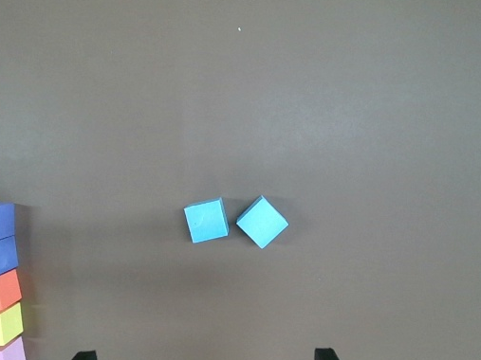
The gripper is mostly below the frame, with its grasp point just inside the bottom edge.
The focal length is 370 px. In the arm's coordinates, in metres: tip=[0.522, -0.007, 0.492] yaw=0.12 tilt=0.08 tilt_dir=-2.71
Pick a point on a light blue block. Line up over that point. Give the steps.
Light blue block: at (261, 221)
Spot straight below the gripper: (243, 220)
Offset right in the picture ~ 0.029 m
Offset up in the picture ~ -0.001 m
Picture right, in the arm's axes = (cos(yaw), sin(yaw)) = (cos(0.12), sin(0.12)) = (0.993, 0.120)
Picture up, in the arm's axes = (-sin(yaw), cos(yaw)) = (-0.120, 0.993)
Move = offset right * picture right + offset up * picture up = 0.029 * (0.993, 0.120) + (-0.001) * (-0.120, 0.993) = (0.029, 0.002) m
Target = tip + move = (0.522, -0.007) + (0.029, 0.002) = (0.551, -0.005) m
Distance to move = sqrt(0.029**2 + 0.002**2) = 0.029 m
Lined up before moving (within 0.02 m)? 0.029 >= 0.02, so no
